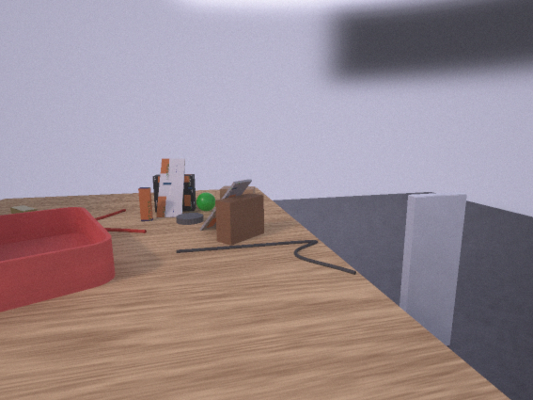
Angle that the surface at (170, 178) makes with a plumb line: 35 deg
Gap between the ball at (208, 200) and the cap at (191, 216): 4 cm
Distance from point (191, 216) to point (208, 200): 8 cm
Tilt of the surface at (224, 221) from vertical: 0 deg
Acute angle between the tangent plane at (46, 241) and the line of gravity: 88 deg
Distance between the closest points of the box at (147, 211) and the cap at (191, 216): 5 cm
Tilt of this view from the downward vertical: 78 deg
